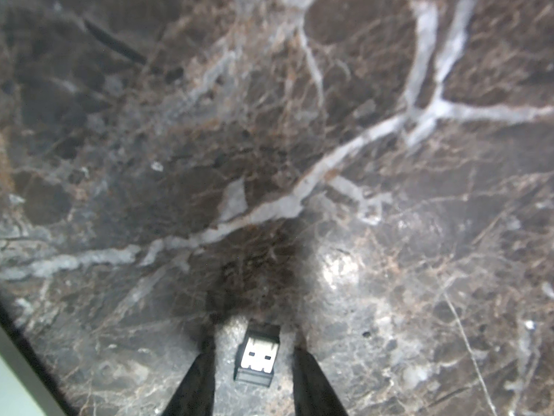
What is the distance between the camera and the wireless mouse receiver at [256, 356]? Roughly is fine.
4 in
